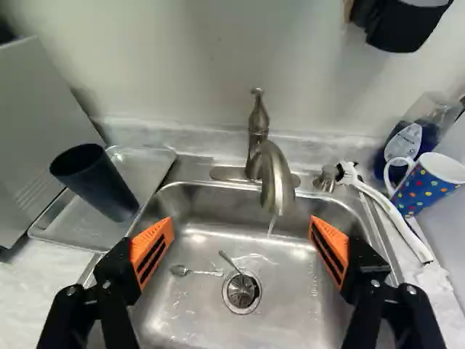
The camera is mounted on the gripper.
Taking the metal tray seen at (70,222) as reference, the drain appears on the right side in the photo.
Pushing the faucet to the metal tray seen at (70,222) moves it, in depth from the camera, farther
Relative to the faucet, the metal tray seen at (70,222) is on the left in the image.
the drain is the destination; in depth from the camera, the dark cup goes farther
